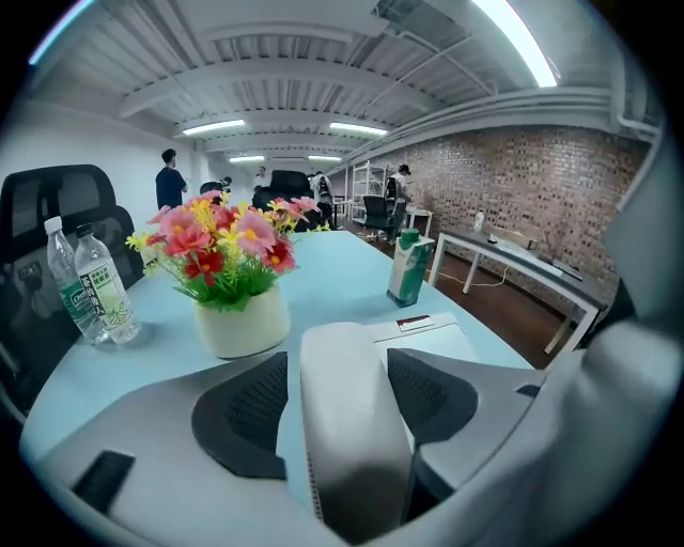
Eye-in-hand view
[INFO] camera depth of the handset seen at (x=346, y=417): 0.06 metres.
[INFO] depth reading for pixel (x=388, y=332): 0.13 metres.
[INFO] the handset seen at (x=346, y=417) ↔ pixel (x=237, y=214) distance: 0.16 metres.
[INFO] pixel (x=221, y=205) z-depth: 0.11 metres.
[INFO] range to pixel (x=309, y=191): 1.27 metres.
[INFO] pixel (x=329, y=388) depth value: 0.08 metres.
